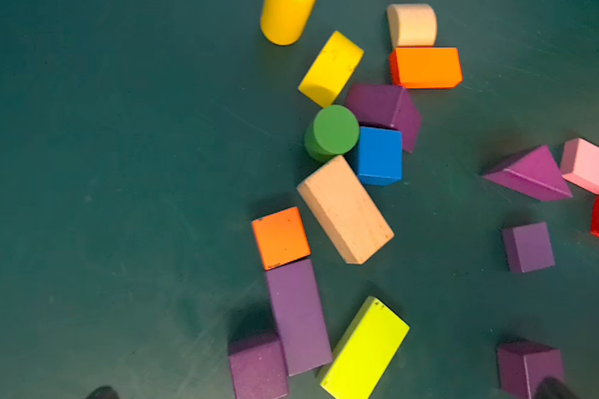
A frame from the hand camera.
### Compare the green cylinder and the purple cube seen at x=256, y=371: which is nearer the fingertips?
The purple cube.

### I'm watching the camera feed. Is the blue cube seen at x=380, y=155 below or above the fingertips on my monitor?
Above.

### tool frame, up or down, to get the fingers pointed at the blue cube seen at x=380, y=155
Down.

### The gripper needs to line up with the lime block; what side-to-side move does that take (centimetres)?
2.5 centimetres right.

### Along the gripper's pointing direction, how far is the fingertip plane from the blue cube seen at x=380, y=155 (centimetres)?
17.2 centimetres.

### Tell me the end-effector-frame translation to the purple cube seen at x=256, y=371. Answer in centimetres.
3.6 centimetres left, 11.0 centimetres down, 9.1 centimetres forward.

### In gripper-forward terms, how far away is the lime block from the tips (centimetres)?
11.4 centimetres.

